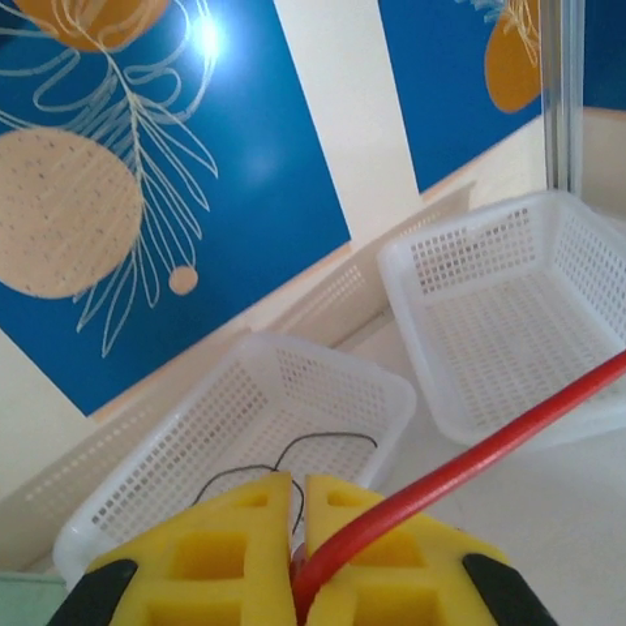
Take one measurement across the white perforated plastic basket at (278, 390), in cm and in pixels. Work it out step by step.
Real size ≈ 34.6 cm
Edge pixels: (105, 479), (404, 380)
Apparent size = sqrt((404 - 105)^2 + (479 - 380)^2) = 315 px
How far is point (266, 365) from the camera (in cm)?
67.3
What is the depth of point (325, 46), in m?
0.57
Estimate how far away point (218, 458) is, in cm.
65.5
